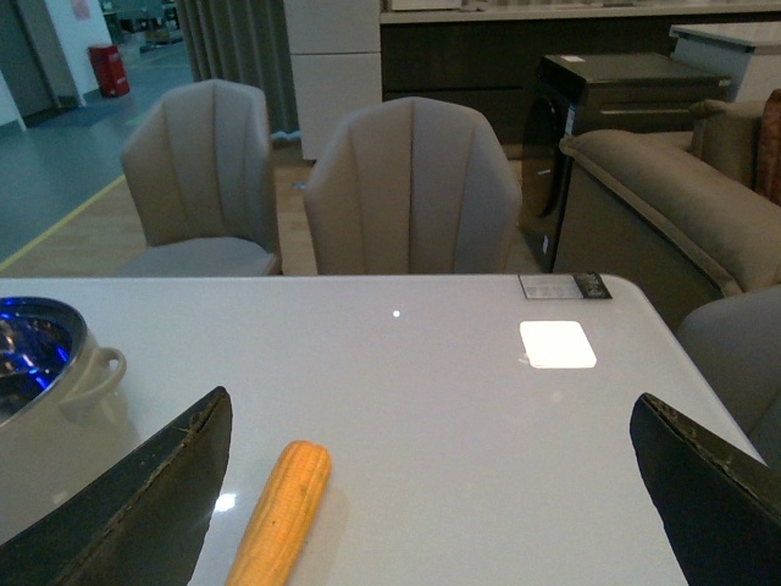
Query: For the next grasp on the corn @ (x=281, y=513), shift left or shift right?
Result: left
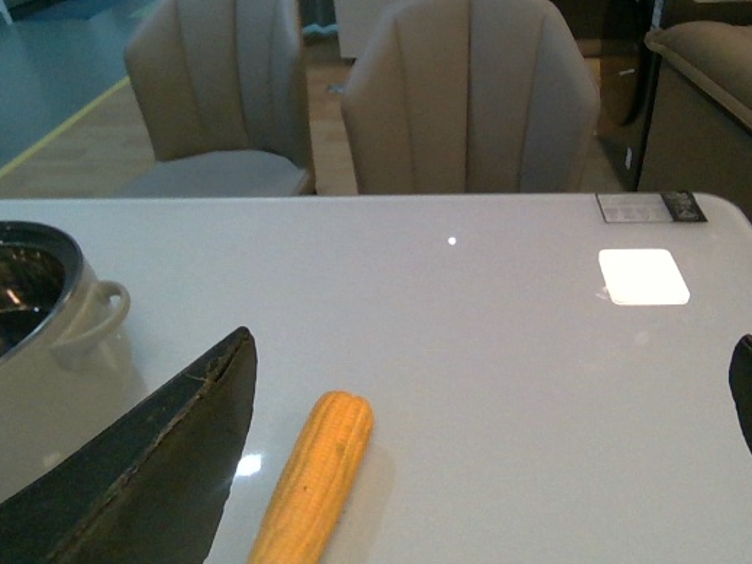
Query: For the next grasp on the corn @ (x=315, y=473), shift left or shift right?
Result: left
